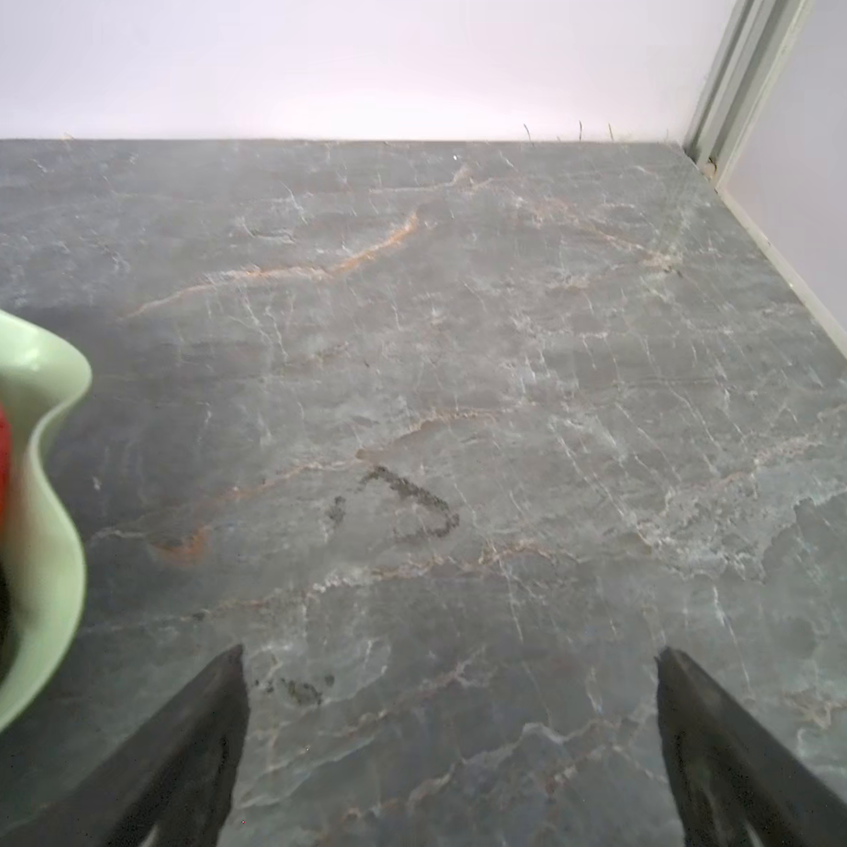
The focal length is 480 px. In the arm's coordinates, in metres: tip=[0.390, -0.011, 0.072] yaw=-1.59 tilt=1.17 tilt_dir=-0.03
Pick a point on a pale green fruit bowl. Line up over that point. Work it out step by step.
Pale green fruit bowl: at (31, 368)
Where the gripper would land: (440, 731)
Gap right in the picture ~ -0.123 m
Gap up in the picture ~ 0.080 m
Picture right, in the arm's axes = (cos(yaw), sin(yaw)) = (cos(-1.59), sin(-1.59)) = (-0.019, -1.000)
Picture up, in the arm's axes = (-sin(yaw), cos(yaw)) = (1.000, -0.019)
Move = gap right * picture right + gap up * picture up = -0.123 * (-0.019, -1.000) + 0.080 * (1.000, -0.019) = (0.082, 0.121) m
Goal = tip + move = (0.390, -0.011) + (0.082, 0.121) = (0.472, 0.110) m
Length of the move = sqrt(0.082**2 + 0.121**2) = 0.146 m
Already lined up (within 0.02 m)? 0.146 >= 0.02, so no
